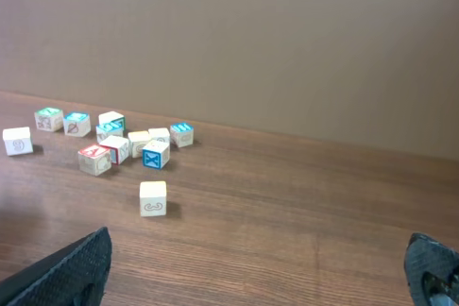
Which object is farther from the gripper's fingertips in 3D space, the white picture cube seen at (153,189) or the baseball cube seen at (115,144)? The baseball cube
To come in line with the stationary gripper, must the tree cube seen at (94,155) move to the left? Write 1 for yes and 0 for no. 0
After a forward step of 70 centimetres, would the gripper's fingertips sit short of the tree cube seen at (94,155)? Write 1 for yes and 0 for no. 0
